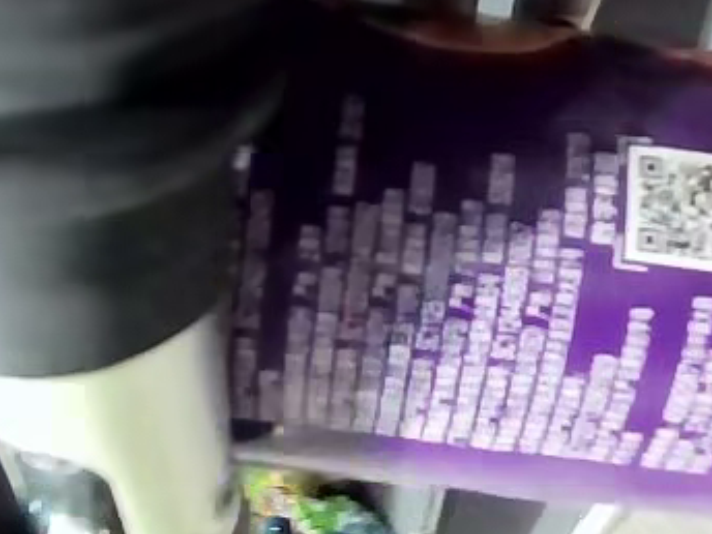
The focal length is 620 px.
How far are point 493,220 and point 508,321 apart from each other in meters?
0.01

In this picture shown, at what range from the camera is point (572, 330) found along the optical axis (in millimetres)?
82

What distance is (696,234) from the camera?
3.29 inches

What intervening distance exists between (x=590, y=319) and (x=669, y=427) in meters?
0.02

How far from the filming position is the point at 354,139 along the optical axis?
82 millimetres

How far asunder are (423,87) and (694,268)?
4.2 cm

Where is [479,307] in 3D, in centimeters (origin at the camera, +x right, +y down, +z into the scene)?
(1.6, 0.5, 8.2)

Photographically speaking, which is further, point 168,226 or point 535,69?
point 535,69

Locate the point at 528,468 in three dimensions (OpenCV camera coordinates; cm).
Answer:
(2.4, 2.8, 9.1)

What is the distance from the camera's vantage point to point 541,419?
0.09 m

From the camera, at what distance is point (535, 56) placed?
0.09 m

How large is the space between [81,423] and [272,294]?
0.090 ft

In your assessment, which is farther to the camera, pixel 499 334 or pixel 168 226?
pixel 499 334

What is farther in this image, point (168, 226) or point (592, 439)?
point (592, 439)

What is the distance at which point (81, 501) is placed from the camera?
0.223 ft

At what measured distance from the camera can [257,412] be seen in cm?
8.7

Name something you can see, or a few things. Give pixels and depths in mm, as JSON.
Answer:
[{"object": "purple can", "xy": [617, 288], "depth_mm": 81}]

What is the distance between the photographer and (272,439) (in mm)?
89
